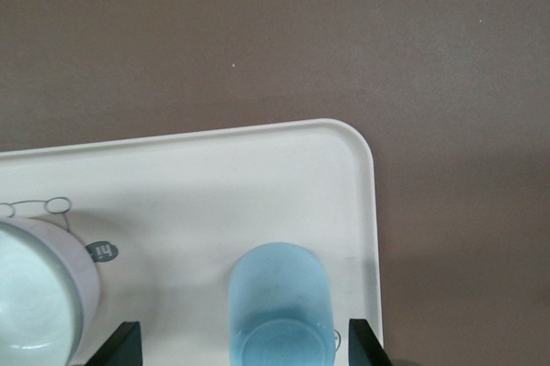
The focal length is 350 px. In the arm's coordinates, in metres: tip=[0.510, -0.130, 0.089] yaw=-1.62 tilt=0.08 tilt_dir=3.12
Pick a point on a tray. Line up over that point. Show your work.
Tray: pixel (203, 172)
Going straight down, the gripper lands at: (248, 309)
Error right in the picture ≈ -0.035 m
Error up in the picture ≈ 0.064 m
Picture right, in the arm's axes = (cos(yaw), sin(yaw)) = (cos(-1.62), sin(-1.62)) = (-0.049, -0.999)
Picture up, in the arm's axes = (-sin(yaw), cos(yaw)) = (0.999, -0.049)
Move = error right × picture right + error up × picture up = -0.035 × (-0.049, -0.999) + 0.064 × (0.999, -0.049) = (0.066, 0.032) m
Target = tip + move = (0.510, -0.130) + (0.066, 0.032) = (0.576, -0.098) m
Length of the move = √(0.066² + 0.032²) = 0.073 m
Already lined up (within 0.02 m)? 0.073 ≥ 0.02, so no
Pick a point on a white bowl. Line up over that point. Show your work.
White bowl: pixel (27, 291)
Going straight down, the gripper lands at: (248, 309)
Error right in the picture ≈ -0.157 m
Error up in the picture ≈ -0.015 m (measured parallel to the ground, though from here the point appears above the landing spot)
Picture right, in the arm's axes = (cos(yaw), sin(yaw)) = (cos(-1.62), sin(-1.62)) = (-0.049, -0.999)
Picture up, in the arm's axes = (-sin(yaw), cos(yaw)) = (0.999, -0.049)
Move = error right × picture right + error up × picture up = -0.157 × (-0.049, -0.999) + (-0.015) × (0.999, -0.049) = (-0.007, 0.158) m
Target = tip + move = (0.510, -0.130) + (-0.007, 0.158) = (0.503, 0.028) m
Length of the move = √((-0.007)² + 0.158²) = 0.158 m
Already lined up (within 0.02 m)? 0.158 ≥ 0.02, so no
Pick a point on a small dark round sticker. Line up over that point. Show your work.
Small dark round sticker: pixel (103, 251)
Going straight down, the gripper lands at: (248, 309)
Error right in the picture ≈ -0.111 m
Error up in the picture ≈ 0.008 m
Picture right, in the arm's axes = (cos(yaw), sin(yaw)) = (cos(-1.62), sin(-1.62)) = (-0.049, -0.999)
Picture up, in the arm's axes = (-sin(yaw), cos(yaw)) = (0.999, -0.049)
Move = error right × picture right + error up × picture up = -0.111 × (-0.049, -0.999) + 0.008 × (0.999, -0.049) = (0.013, 0.110) m
Target = tip + move = (0.510, -0.130) + (0.013, 0.110) = (0.523, -0.020) m
Length of the move = √(0.013² + 0.110²) = 0.111 m
Already lined up (within 0.02 m)? 0.111 ≥ 0.02, so no
